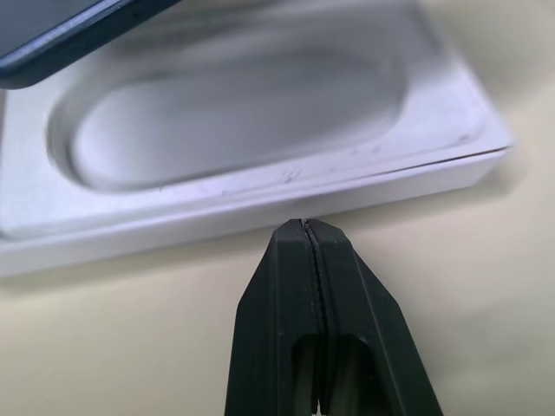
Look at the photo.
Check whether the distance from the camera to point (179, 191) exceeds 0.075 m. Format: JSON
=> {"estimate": true}
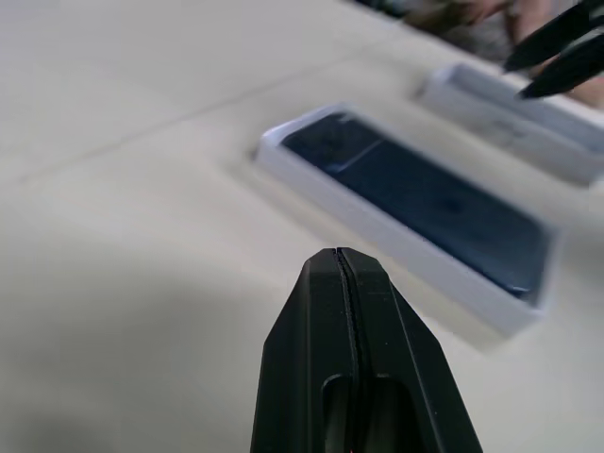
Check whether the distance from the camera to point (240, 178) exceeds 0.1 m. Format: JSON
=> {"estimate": true}
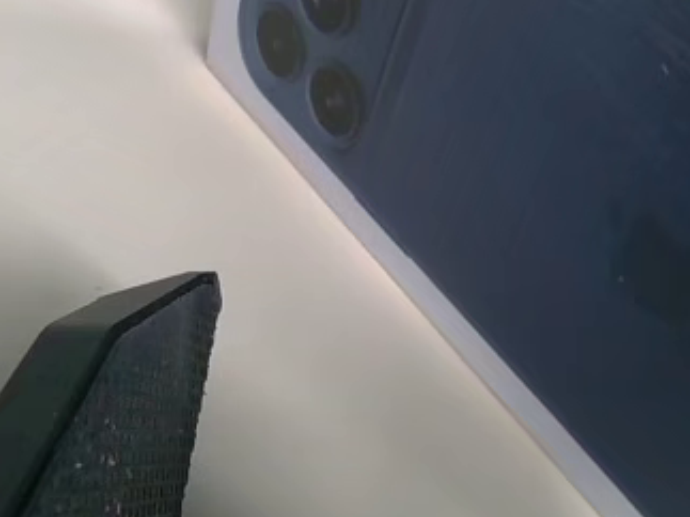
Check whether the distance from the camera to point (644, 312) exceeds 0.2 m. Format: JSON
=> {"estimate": false}
